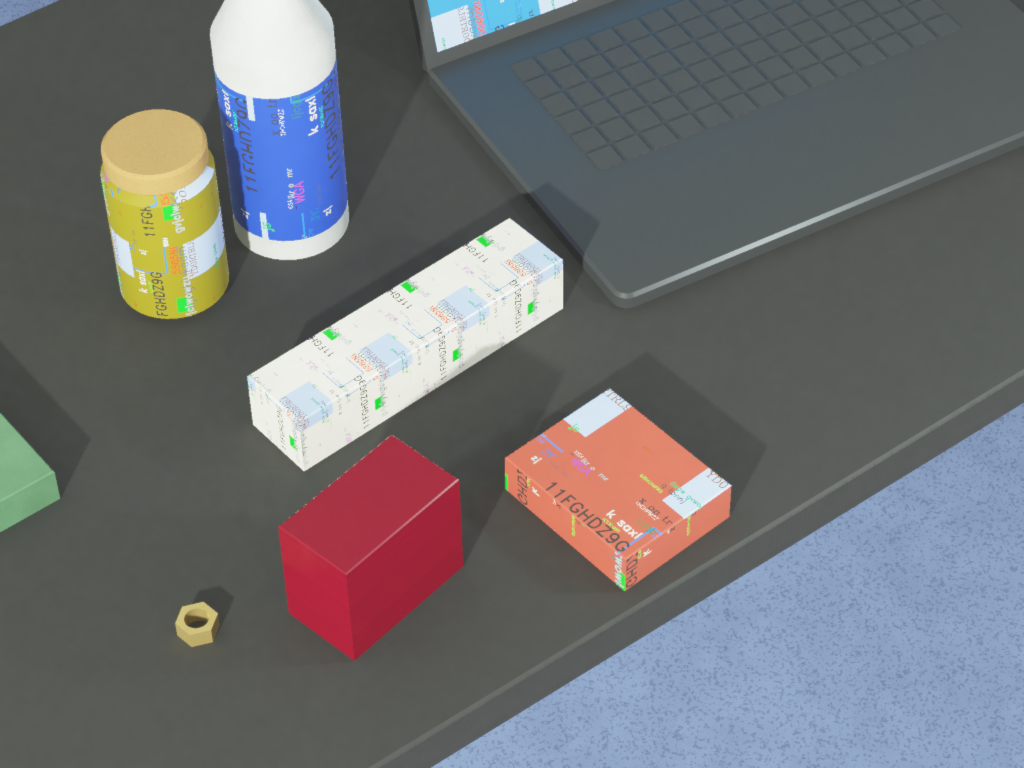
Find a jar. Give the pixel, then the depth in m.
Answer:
[164, 214], 1.456 m

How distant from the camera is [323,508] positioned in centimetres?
133.1

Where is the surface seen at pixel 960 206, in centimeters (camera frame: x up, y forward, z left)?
(10.5, 157.7, -26.6)

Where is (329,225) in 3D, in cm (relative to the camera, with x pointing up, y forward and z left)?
(9.2, 154.9, 10.6)

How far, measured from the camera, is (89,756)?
4.315 feet

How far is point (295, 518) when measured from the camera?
4.352 ft

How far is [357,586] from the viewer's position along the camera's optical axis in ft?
4.318

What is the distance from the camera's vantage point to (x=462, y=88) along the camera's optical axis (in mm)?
1639

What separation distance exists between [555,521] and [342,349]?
0.154 metres

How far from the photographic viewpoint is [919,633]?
2.488 m

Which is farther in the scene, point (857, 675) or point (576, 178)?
point (857, 675)

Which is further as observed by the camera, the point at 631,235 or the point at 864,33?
the point at 864,33

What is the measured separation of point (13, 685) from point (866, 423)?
479 mm

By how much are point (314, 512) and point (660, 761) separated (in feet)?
3.687

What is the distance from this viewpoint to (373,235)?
1568 millimetres

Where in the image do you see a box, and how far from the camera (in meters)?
[405, 343], 1.450 meters

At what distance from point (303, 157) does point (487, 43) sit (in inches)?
8.31

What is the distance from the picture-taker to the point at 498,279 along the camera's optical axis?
1.483 meters

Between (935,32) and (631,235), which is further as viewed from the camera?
(935,32)
